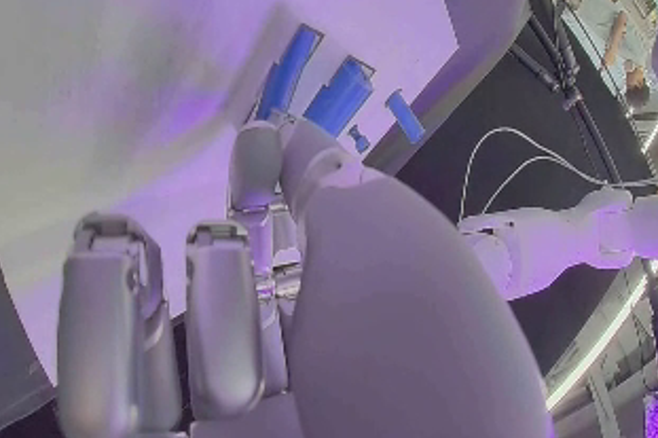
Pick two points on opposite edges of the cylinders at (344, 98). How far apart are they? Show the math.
Real size ≈ 2.3 cm
Endpoints: (326, 84), (359, 110)
Apparent size = √((359 − 326)² + (110 − 84)²) = 42 px
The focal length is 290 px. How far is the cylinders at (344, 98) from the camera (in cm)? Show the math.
Depth = focal length × real size ÷ apparent size = 290 × 2.3 ÷ 42 = 15.9 cm
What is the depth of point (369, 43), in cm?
18.0
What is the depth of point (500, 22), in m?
0.367
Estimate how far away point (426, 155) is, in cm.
76.4
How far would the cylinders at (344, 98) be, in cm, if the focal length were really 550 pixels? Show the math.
Depth = focal length × real size ÷ apparent size = 550 × 2.3 ÷ 42 = 30.1 cm
